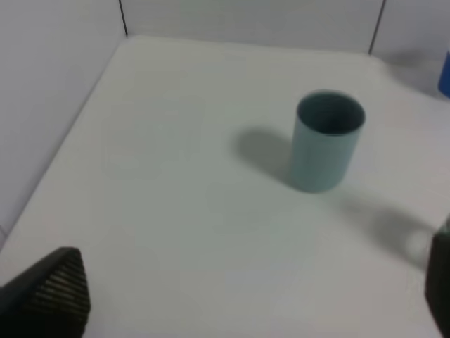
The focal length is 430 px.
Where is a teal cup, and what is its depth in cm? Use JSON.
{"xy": [327, 144], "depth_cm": 43.3}
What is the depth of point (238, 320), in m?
0.39
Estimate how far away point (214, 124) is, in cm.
59.5
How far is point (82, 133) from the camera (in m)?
0.58
